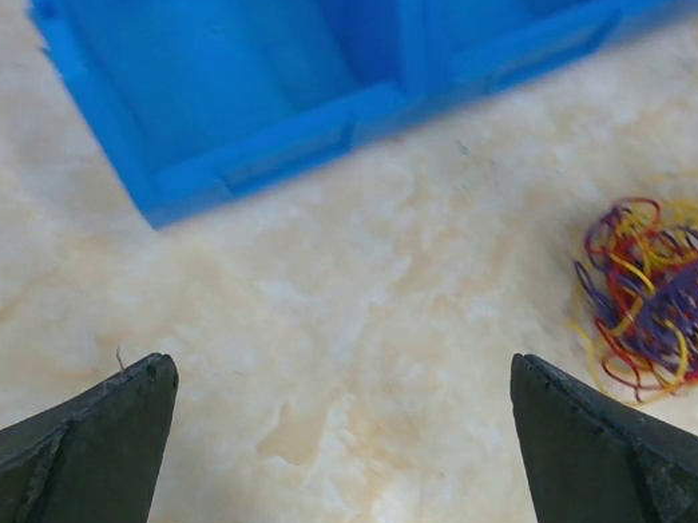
Operator: Would you say the blue bin seen at (x=273, y=147) is less than 0.07 metres from the gripper's fingertips?
Robot: No.
